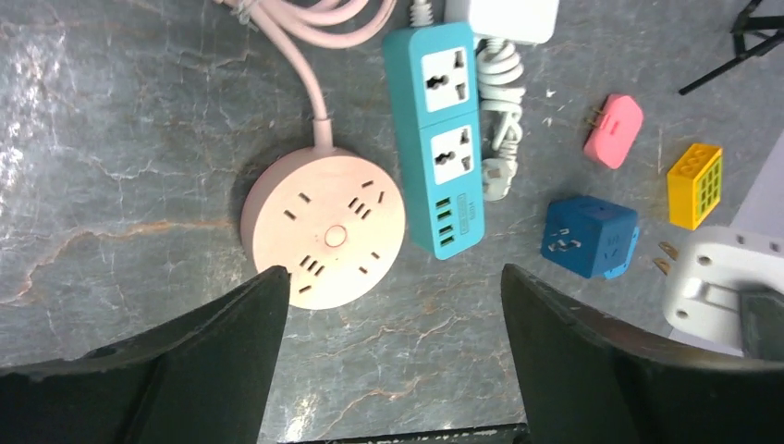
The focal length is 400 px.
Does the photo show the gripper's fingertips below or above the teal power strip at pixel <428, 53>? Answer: Below.
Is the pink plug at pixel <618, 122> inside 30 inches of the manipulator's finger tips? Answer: Yes.
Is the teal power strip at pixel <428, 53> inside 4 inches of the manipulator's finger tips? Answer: No.
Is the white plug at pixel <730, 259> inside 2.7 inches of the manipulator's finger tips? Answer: No.
